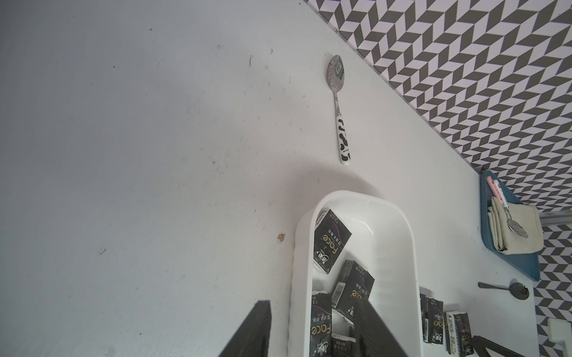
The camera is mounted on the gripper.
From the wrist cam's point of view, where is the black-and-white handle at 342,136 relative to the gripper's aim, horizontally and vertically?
Roughly 8.1 cm to the right and 0.1 cm up.
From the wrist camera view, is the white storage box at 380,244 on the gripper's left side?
No.
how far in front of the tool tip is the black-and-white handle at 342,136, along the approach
28.0 cm forward.
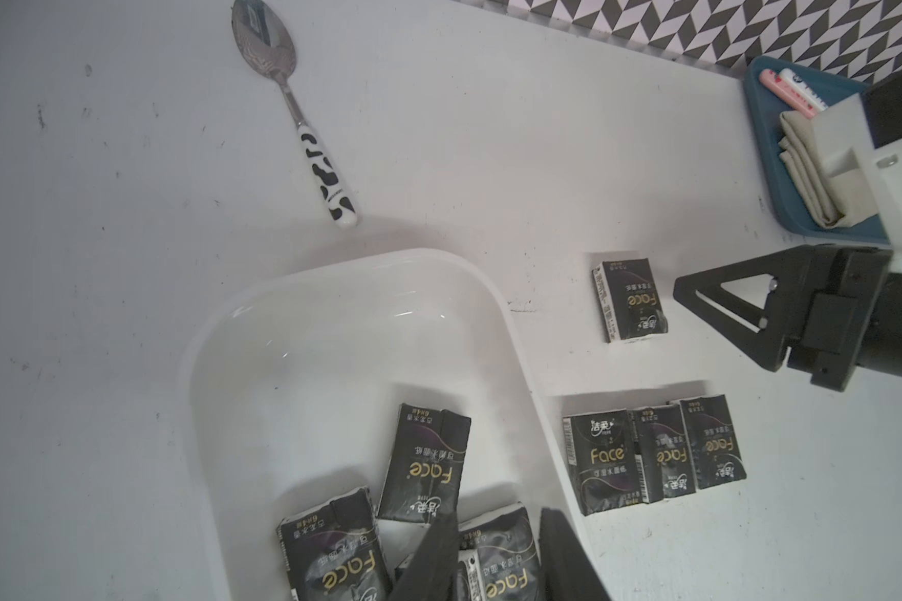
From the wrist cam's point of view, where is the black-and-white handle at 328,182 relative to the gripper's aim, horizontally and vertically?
Roughly 10.7 cm to the left and 5.4 cm up.
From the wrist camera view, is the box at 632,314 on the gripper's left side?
No.
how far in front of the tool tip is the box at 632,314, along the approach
19.6 cm forward.
